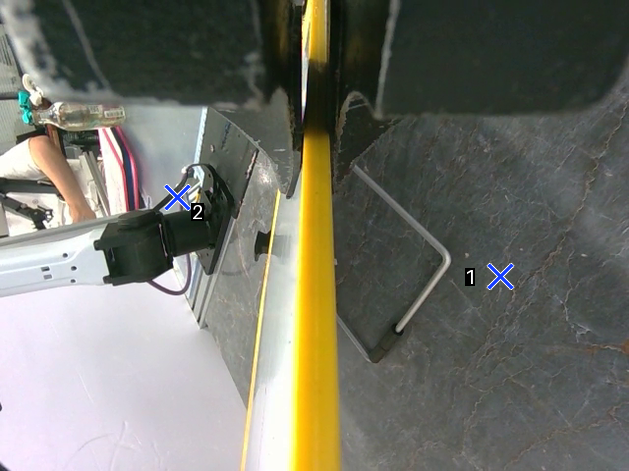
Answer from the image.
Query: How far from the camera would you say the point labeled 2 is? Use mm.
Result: Close to 668 mm.
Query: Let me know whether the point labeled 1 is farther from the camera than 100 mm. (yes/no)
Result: yes
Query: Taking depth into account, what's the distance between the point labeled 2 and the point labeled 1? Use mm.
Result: The distance is about 568 mm.
